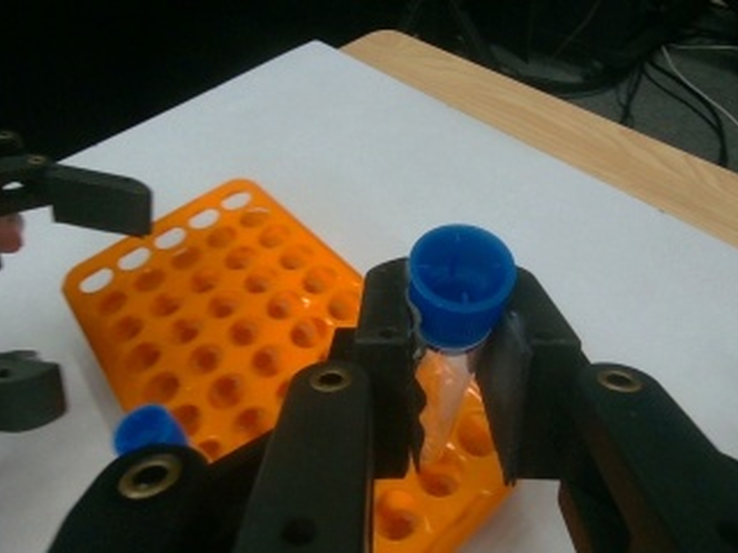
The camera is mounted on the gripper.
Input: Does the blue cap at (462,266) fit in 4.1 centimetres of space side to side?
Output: yes
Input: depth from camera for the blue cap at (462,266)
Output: 92 millimetres
